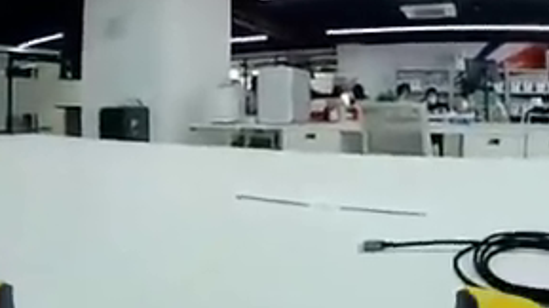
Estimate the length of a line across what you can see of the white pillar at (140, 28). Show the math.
Real span ≈ 146.8 cm
Edge pixels: (84, 26), (229, 33)
Apparent span = sqrt((229 - 84)^2 + (33 - 26)^2) = 145 px
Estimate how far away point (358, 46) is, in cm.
571.5
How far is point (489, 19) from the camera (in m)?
4.939
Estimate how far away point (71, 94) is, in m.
4.074
